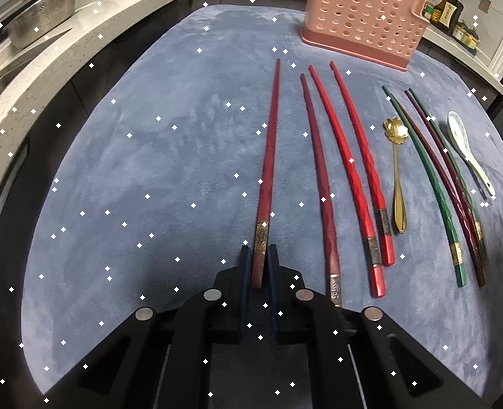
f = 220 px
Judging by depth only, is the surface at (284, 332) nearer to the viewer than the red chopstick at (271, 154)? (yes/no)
Yes
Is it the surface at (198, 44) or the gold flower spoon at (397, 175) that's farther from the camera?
The surface at (198, 44)
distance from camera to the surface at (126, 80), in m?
0.205 metres
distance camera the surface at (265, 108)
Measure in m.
0.184 metres
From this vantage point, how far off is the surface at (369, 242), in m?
0.131 metres
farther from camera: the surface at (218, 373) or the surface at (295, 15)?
The surface at (295, 15)
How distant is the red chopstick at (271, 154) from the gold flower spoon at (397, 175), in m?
0.111 metres
